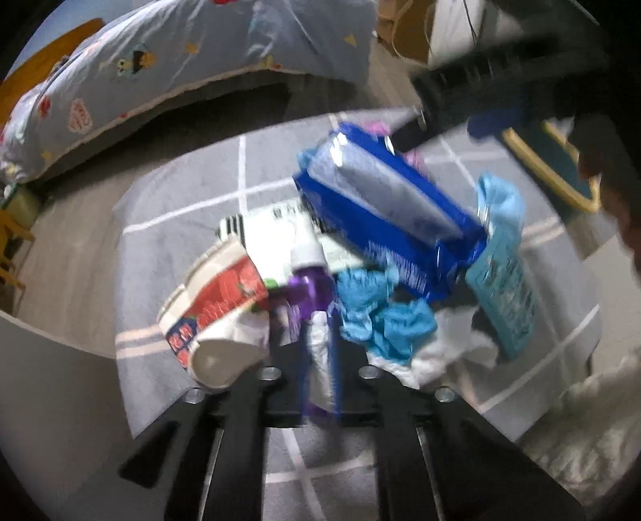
pixel [499, 386] depth estimate:
0.140 m
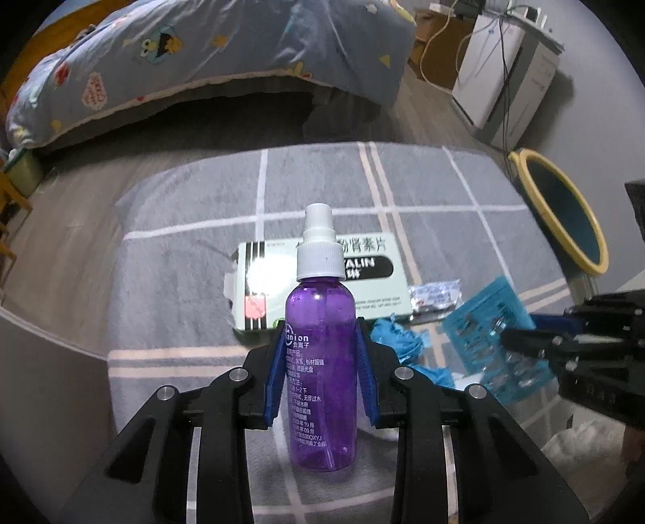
pixel [370, 318] depth estimate:
0.168 m
